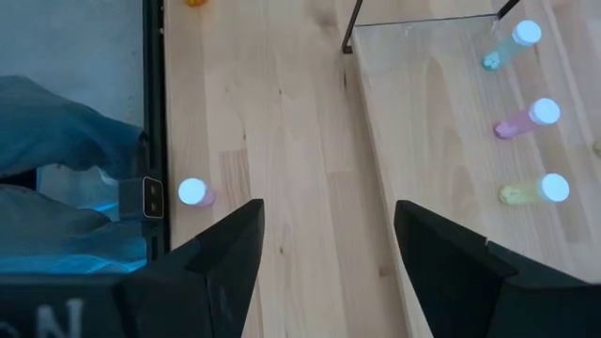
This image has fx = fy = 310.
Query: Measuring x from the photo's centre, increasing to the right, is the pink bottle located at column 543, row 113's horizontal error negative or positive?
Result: positive
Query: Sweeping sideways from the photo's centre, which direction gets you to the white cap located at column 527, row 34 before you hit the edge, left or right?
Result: right
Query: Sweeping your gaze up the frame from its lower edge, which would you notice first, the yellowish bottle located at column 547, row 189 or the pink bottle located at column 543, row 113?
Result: the yellowish bottle
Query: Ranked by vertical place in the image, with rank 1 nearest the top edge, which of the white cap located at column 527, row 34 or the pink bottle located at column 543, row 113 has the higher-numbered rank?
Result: the pink bottle
